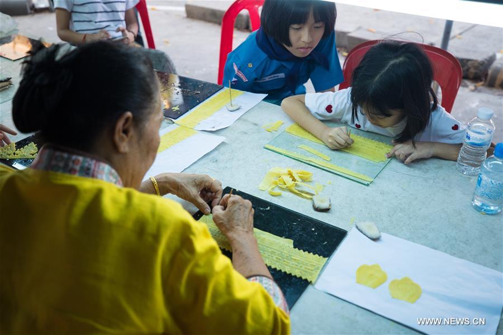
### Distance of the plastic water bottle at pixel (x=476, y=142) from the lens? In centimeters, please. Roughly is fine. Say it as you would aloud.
One hundred sixty-six centimetres

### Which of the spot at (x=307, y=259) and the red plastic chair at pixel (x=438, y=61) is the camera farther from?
The red plastic chair at pixel (x=438, y=61)

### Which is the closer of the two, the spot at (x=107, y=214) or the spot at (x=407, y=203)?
The spot at (x=107, y=214)

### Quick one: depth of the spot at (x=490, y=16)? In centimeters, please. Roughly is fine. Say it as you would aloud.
One hundred sixteen centimetres

